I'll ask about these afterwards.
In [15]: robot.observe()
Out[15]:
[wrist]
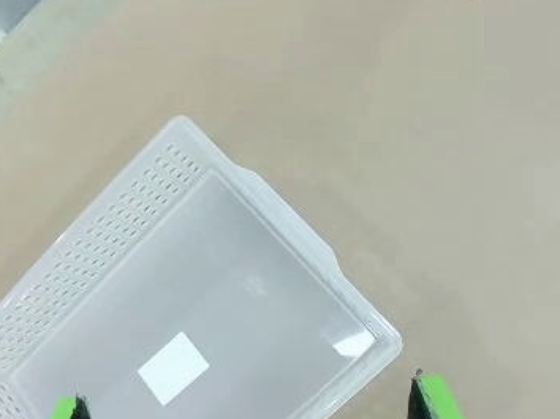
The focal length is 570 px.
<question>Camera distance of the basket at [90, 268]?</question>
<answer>0.429 metres.</answer>
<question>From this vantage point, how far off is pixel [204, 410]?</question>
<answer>0.411 metres.</answer>
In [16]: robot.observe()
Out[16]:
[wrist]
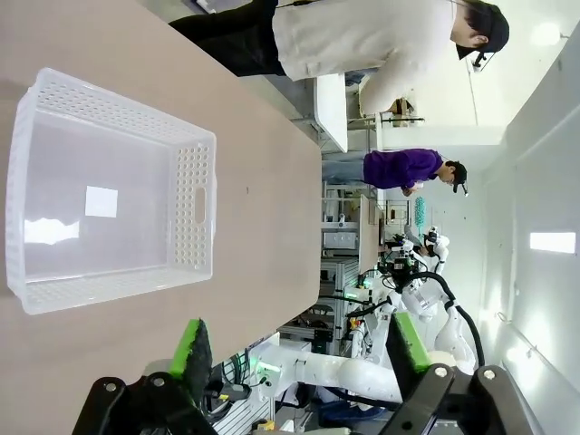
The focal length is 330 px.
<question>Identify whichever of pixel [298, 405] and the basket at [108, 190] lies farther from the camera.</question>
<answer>Pixel [298, 405].</answer>
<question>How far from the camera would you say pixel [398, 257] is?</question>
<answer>1.182 metres.</answer>
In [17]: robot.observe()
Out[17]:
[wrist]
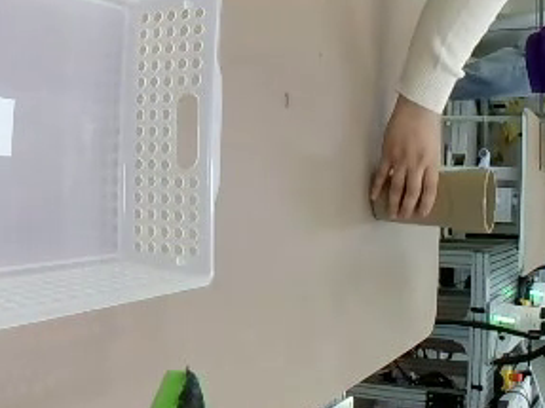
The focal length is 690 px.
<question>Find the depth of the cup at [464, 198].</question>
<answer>0.884 metres.</answer>
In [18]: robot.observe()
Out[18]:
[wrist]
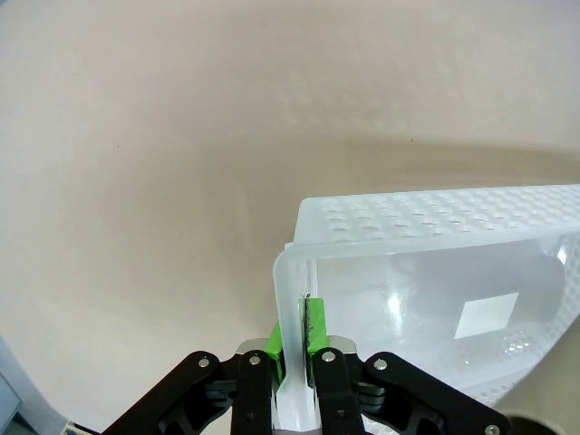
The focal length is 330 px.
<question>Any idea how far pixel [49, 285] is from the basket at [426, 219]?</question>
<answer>0.325 metres.</answer>
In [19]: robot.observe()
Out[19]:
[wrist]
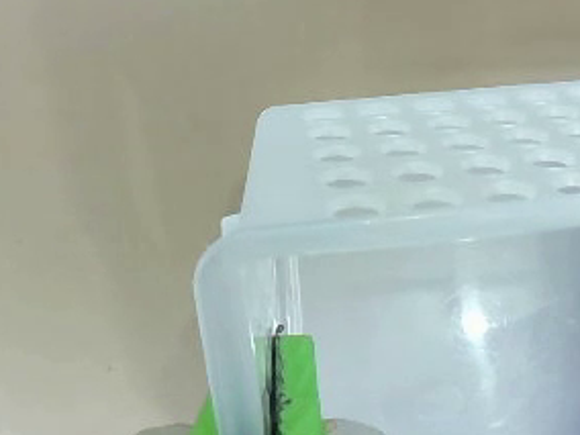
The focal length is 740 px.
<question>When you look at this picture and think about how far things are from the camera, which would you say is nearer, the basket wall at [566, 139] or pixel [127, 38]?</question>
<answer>The basket wall at [566, 139].</answer>
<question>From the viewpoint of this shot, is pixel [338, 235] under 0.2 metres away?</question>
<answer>Yes.</answer>
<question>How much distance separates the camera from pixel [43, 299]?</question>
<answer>0.227 metres.</answer>
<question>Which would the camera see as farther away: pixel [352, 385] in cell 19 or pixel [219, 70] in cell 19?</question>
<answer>Pixel [352, 385] in cell 19.</answer>
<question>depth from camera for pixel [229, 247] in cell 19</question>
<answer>0.103 metres.</answer>
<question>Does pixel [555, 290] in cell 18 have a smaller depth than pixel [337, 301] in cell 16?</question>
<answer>Yes.</answer>
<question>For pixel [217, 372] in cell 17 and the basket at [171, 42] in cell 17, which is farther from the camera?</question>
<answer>Pixel [217, 372] in cell 17.</answer>
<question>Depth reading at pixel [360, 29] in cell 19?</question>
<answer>0.183 metres.</answer>
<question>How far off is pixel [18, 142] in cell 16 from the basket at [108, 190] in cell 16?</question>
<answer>0.157 metres.</answer>
